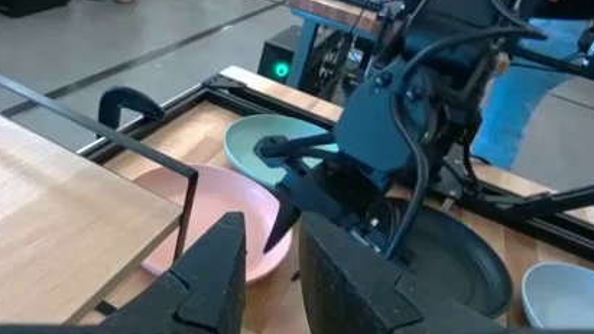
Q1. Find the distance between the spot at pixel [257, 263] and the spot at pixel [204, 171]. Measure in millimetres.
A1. ~161 millimetres

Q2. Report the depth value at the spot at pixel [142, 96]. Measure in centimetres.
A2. ~65.1 centimetres

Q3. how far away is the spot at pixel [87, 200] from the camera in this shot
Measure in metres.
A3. ~0.296 metres

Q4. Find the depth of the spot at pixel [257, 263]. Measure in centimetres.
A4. ~49.9 centimetres

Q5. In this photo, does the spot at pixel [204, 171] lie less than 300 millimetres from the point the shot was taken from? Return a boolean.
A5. false

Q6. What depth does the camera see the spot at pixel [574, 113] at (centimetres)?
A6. ~421.1 centimetres

